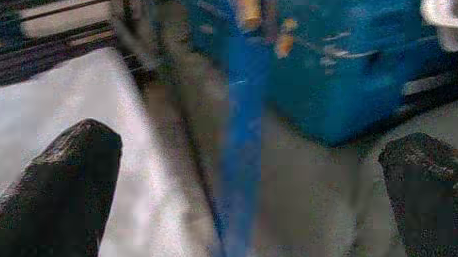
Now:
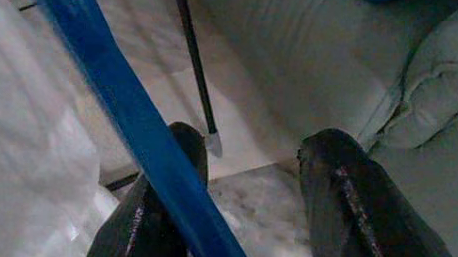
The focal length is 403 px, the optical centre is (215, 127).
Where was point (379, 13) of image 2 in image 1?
[334, 152]
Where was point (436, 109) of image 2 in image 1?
[382, 215]
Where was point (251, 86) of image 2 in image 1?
[263, 229]
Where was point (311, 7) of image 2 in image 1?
[289, 153]
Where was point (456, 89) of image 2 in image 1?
[387, 197]
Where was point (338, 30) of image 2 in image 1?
[309, 167]
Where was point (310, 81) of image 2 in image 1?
[297, 209]
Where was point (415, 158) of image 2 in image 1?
out of view
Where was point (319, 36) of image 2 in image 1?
[297, 173]
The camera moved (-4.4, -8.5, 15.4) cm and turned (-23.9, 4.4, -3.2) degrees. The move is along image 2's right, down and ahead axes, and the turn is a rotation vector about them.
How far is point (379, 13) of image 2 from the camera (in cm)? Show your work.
In image 1: (334, 152)
Lens distortion: small
Corrected for the turn = (334, 152) rotated by (23.9, -4.4, 3.2) degrees = (310, -15)
Disparity in x = 310 - 379 = -69 px
Pixels from centre = 310 - 215 = 95 px
Depth = (focal length * move right - pixels from centre * move ahead) / disparity = (403 * (-4.4) - 95 * 15.4) / (-69) = (-1773.2 - 1463) / (-69) = -3236.2 / (-69) = 46.9 cm
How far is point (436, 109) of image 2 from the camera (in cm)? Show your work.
In image 1: (382, 215)
Lens distortion: small
Corrected for the turn = (382, 215) rotated by (23.9, -4.4, 3.2) degrees = (345, 52)
Disparity in x = 345 - 436 = -91 px
Pixels from centre = 345 - 215 = 130 px
Depth = (focal length * move right - pixels from centre * move ahead) / disparity = (403 * (-4.4) - 130 * 15.4) / (-91) = (-1773.2 - 2002) / (-91) = -3775.2 / (-91) = 41.5 cm
